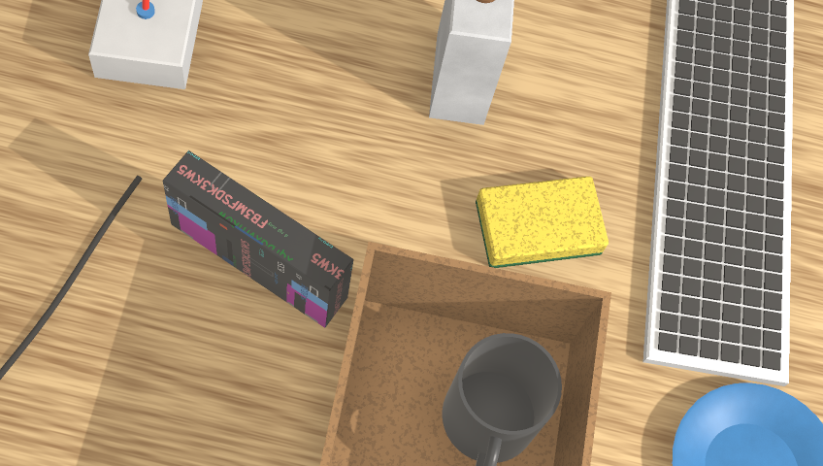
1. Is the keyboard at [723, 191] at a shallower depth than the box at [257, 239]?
no
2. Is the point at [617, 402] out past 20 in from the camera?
yes
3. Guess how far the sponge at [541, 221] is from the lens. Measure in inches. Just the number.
42.8
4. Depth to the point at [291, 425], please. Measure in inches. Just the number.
40.0
